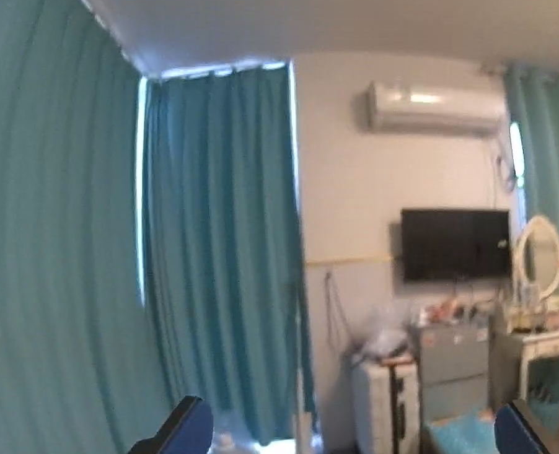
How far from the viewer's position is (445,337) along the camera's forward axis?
1.668 m

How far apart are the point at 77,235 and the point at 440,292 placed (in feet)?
6.194

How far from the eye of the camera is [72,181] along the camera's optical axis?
53.84 inches

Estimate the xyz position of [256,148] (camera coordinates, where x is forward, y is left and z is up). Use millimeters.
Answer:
(2225, 141, 460)

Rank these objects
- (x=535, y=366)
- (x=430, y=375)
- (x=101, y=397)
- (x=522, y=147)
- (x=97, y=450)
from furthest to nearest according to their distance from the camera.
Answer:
1. (x=522, y=147)
2. (x=535, y=366)
3. (x=430, y=375)
4. (x=101, y=397)
5. (x=97, y=450)

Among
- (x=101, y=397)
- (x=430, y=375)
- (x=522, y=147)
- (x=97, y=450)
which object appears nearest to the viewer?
(x=97, y=450)

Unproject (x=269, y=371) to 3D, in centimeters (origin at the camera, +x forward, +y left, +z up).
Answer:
(208.4, 7.5, -82.2)

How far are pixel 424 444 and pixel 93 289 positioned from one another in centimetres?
173.3

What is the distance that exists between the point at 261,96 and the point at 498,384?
2.238 metres

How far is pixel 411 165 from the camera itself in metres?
2.135

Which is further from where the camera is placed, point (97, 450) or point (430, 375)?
point (430, 375)

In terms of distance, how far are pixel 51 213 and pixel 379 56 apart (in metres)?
2.017

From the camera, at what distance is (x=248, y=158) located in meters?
2.229

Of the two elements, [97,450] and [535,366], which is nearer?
[97,450]

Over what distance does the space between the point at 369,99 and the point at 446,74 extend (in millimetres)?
578

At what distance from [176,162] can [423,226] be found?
1477 millimetres

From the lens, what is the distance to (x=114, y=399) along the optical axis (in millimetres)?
1433

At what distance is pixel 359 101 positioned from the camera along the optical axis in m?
2.195

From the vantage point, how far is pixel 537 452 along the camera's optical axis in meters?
0.065

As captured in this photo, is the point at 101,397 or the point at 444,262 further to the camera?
the point at 444,262

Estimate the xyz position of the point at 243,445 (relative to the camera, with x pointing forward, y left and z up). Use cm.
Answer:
(152.3, 19.9, -96.8)

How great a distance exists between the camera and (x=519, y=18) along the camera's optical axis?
1585 mm

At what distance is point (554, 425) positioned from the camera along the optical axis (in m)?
1.499
